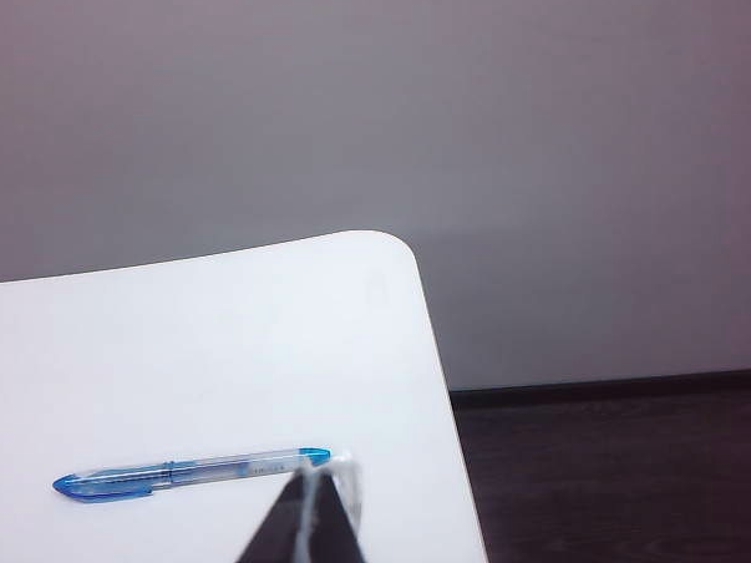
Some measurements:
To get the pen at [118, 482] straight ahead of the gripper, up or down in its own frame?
down

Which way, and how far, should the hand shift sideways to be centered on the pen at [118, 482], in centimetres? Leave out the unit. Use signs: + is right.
-12.7

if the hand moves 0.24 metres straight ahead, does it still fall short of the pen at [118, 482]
No

